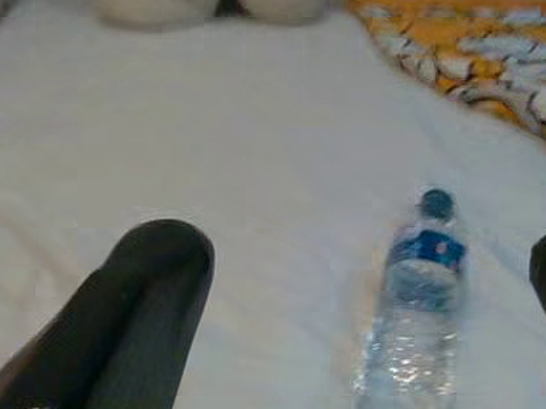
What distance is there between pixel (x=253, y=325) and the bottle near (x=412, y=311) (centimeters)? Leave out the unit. 11.6
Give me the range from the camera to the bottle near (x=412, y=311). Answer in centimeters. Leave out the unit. 38.1
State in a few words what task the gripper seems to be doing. Reaching for a plastic bottle
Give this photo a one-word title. Bottle
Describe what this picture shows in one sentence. A clear plastic bottle with a blue label and a dark blue cap lies on a white surface between dark gripper fingers, with an orange, white and grey patterned fabric in the top right corner.
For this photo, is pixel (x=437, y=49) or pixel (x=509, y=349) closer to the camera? pixel (x=509, y=349)
